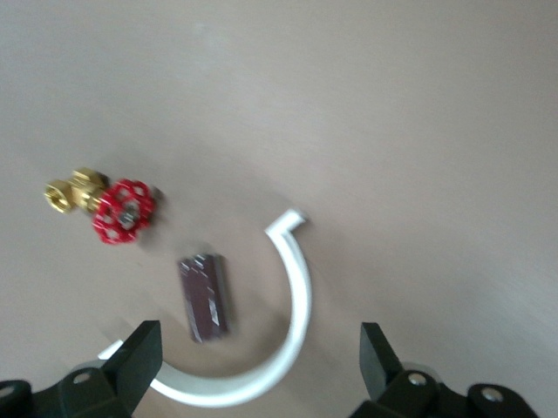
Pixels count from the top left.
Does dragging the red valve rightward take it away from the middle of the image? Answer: no
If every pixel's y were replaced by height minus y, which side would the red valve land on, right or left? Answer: left
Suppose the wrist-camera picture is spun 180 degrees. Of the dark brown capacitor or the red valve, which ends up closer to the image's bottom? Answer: the red valve
